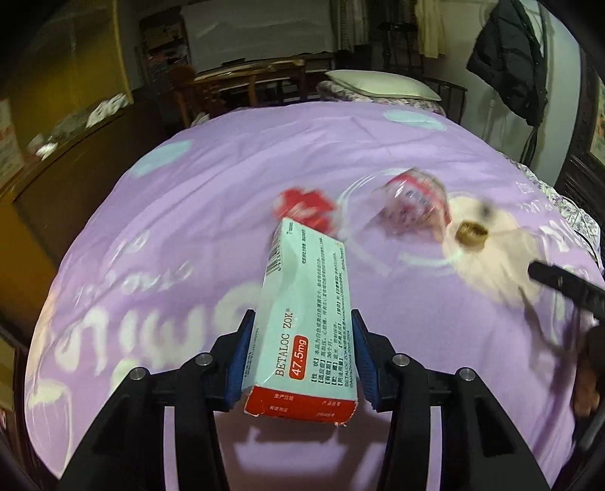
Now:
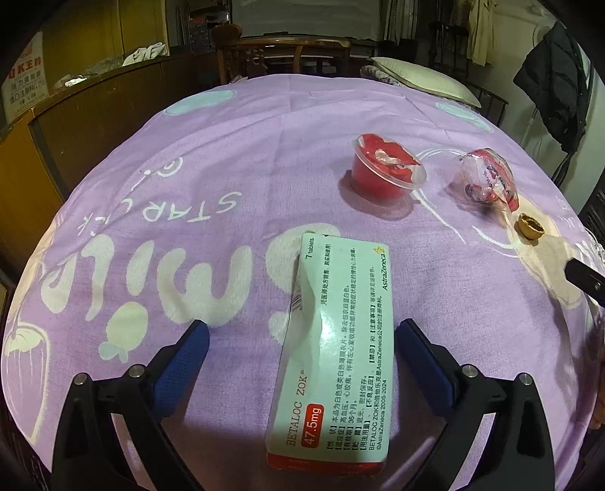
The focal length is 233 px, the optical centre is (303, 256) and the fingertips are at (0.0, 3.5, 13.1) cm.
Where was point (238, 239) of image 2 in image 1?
[195, 301]
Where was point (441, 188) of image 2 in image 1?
[370, 219]
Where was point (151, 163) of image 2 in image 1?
[123, 236]
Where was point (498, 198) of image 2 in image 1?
[428, 217]
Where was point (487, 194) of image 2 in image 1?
[413, 217]
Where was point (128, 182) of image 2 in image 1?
[107, 255]
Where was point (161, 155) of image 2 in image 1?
[130, 227]
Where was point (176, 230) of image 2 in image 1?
[149, 299]
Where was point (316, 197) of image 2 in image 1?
[250, 256]
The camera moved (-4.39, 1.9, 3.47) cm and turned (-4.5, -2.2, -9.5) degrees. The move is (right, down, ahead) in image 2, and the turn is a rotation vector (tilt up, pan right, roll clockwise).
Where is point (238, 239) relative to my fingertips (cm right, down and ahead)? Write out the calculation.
In image 1: (195, 301)
Lens distortion: too large to triangulate
Depth ≈ 13.6 cm
Right of the camera ≈ -4.0 cm
Down from the camera ≈ -1.0 cm
From the fingertips = (right, down, depth) - fingertips = (-4.0, -1.0, 13.6) - (0.0, 3.5, 13.1) = (-4.0, -4.5, 0.5) cm
Between the fingers? no
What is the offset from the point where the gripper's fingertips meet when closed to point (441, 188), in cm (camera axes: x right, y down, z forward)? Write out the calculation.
In image 1: (370, 219)
Lens distortion: too large to triangulate
Depth ≈ 17.1 cm
Right of the camera ≈ 12.0 cm
Down from the camera ≈ -5.9 cm
From the fingertips = (right, down, depth) - fingertips = (12.0, -5.9, 17.1) - (0.0, 3.5, 13.1) = (12.0, -9.4, 4.0) cm
Between the fingers? no
